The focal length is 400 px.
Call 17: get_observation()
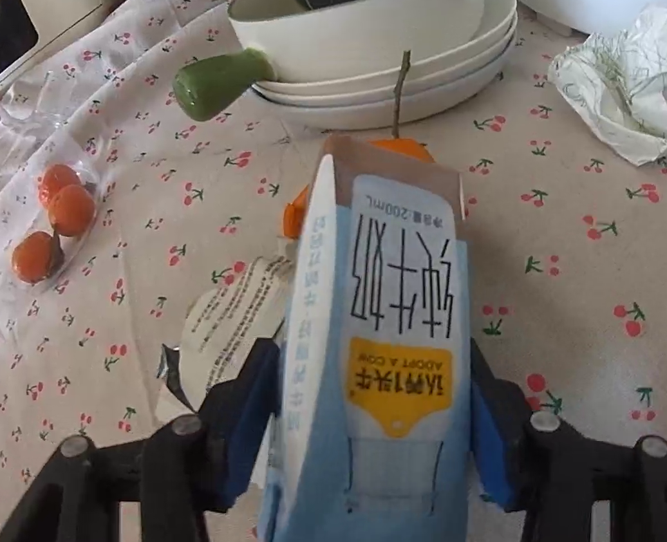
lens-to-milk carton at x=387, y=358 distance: 9 cm
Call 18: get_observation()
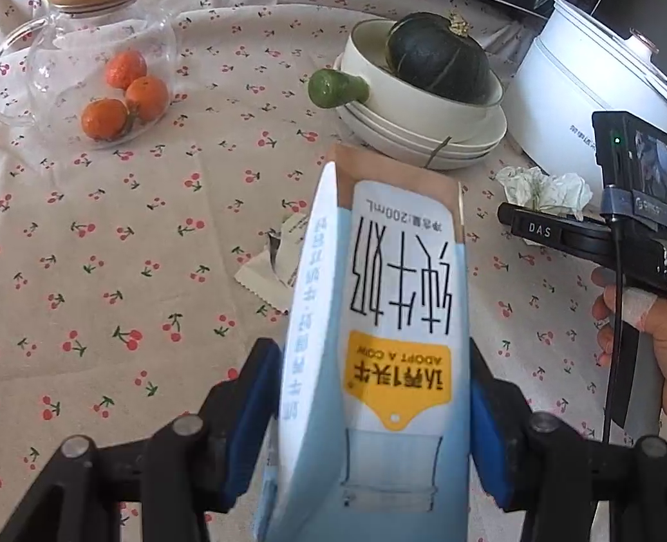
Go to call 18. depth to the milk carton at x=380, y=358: 9 cm
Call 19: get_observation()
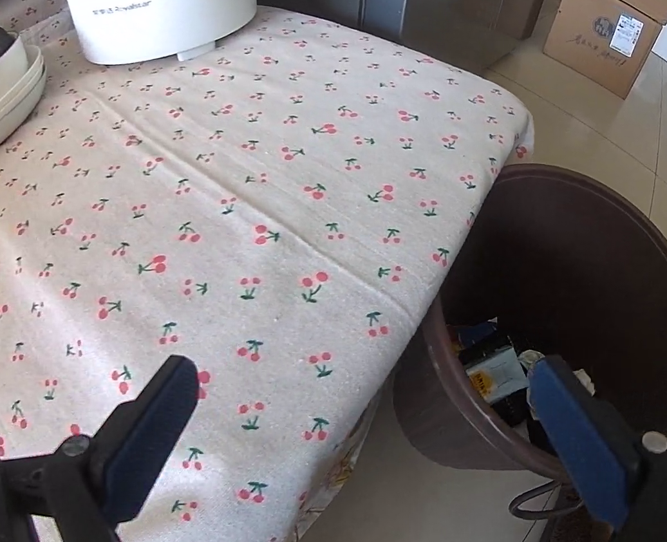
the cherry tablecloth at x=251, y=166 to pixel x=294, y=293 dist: 10 cm
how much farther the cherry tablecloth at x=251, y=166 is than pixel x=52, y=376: 8 cm
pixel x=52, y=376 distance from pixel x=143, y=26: 31 cm
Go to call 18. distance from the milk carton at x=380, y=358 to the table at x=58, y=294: 21 cm
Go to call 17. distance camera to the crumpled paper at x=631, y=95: 12 cm
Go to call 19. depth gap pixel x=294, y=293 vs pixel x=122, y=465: 13 cm
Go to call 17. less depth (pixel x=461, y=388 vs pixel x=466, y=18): pixel x=461, y=388
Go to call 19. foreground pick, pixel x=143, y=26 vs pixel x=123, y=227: pixel x=123, y=227
